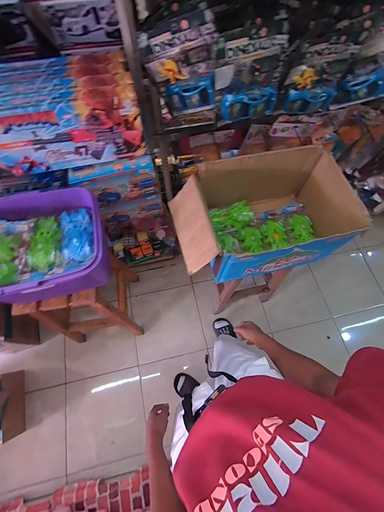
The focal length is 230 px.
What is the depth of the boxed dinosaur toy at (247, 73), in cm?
63.5
